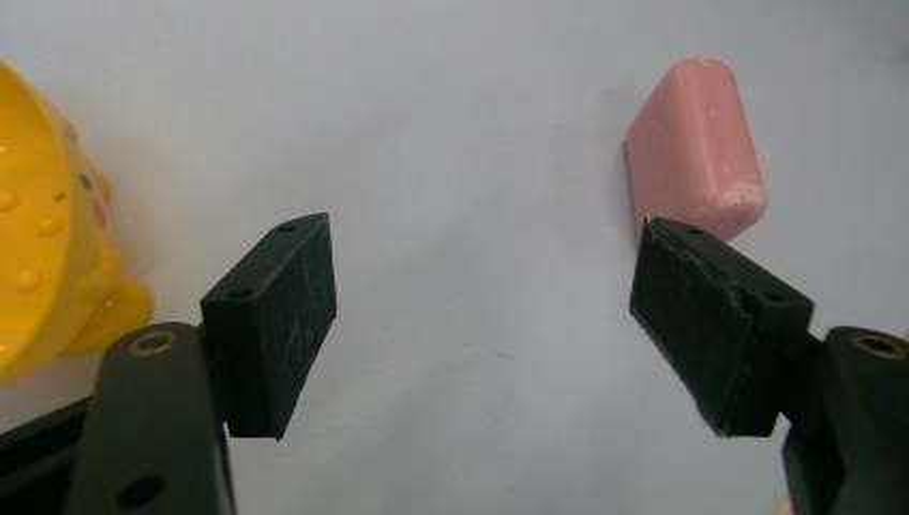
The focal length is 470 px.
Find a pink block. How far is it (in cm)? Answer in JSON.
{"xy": [695, 151], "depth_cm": 17.8}
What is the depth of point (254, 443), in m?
0.169
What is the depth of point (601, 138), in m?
0.241
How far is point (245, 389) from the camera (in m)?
0.077
